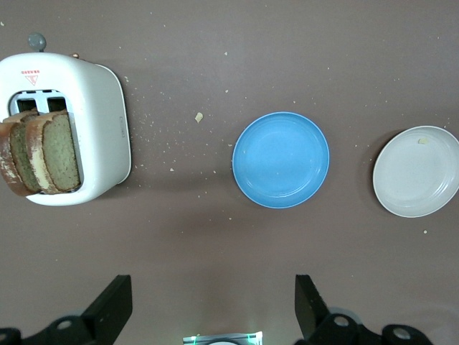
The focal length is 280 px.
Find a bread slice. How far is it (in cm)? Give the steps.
Location: (48, 133)
Endpoints: (44, 115), (59, 193)
Apparent size = sqrt((59 - 44)^2 + (193 - 115)^2) = 79 px
Physical size: about 10.3 cm
Depth = focal length * physical size / apparent size = 280 * 10.3 / 79 = 36.5 cm
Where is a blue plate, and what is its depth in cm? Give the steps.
Location: (281, 154)
Endpoints: (232, 160), (328, 160)
Apparent size = 328 - 232 = 96 px
Physical size: about 19.9 cm
Depth = focal length * physical size / apparent size = 280 * 19.9 / 96 = 58.0 cm
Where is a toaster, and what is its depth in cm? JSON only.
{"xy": [46, 82], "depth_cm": 38.4}
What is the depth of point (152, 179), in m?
0.586
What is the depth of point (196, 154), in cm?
57.8
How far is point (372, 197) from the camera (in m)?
0.615
